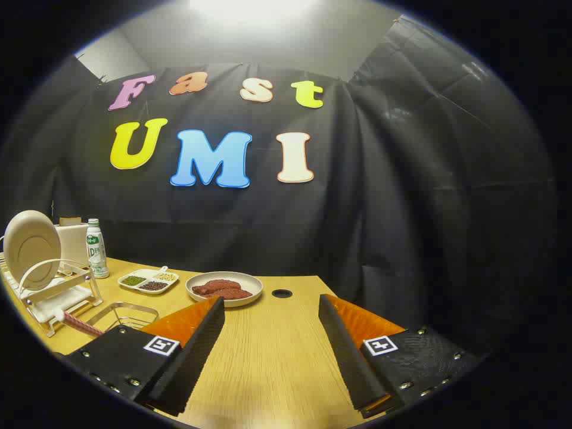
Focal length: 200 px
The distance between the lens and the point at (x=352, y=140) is 889 mm.
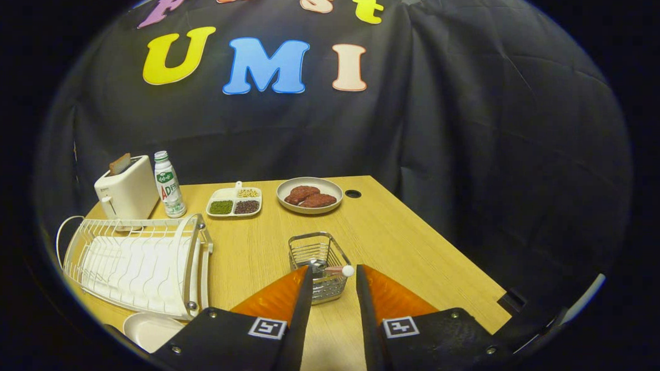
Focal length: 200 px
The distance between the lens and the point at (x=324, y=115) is 853 mm.
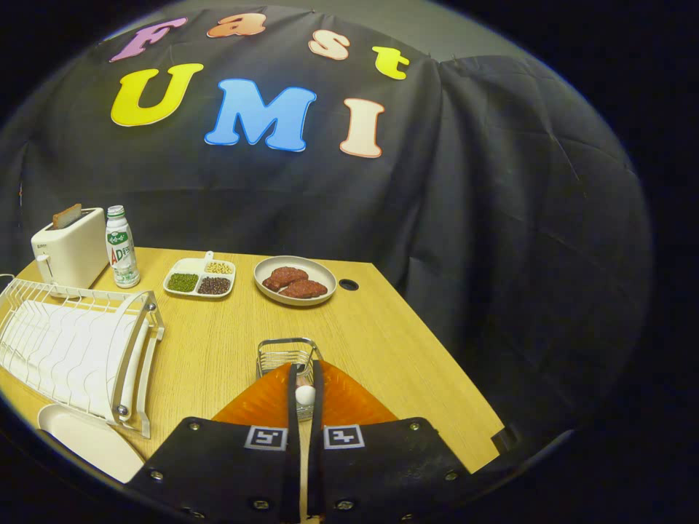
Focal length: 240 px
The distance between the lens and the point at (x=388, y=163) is 864 mm.
